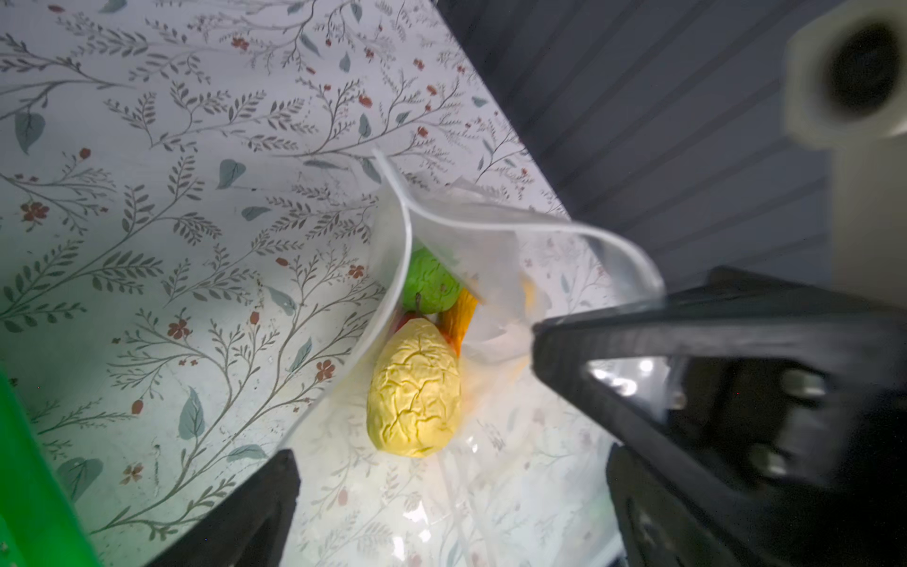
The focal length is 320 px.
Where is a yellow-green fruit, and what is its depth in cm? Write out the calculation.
Position in the image: (414, 390)
Endpoints: (370, 387), (460, 387)
Apparent size = 460 - 370 = 90 px
Physical size ~ 5.9 cm
Distance from the camera = focal length * physical size / apparent size = 320 * 5.9 / 90 = 21.0 cm
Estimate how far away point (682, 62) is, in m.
0.384
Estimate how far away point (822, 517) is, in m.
0.078
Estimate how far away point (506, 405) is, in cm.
34.6
